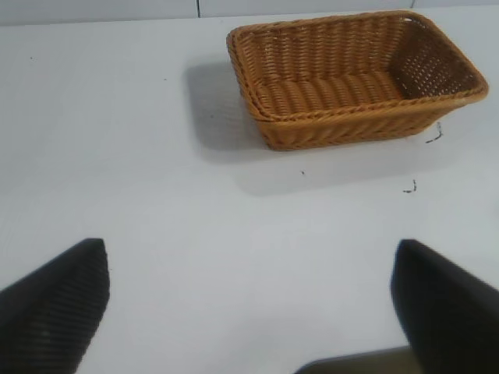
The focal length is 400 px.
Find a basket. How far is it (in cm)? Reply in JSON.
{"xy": [355, 78], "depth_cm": 54.0}
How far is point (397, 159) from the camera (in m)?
0.464
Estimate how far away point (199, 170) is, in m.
0.441
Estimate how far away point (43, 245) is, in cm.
37.6
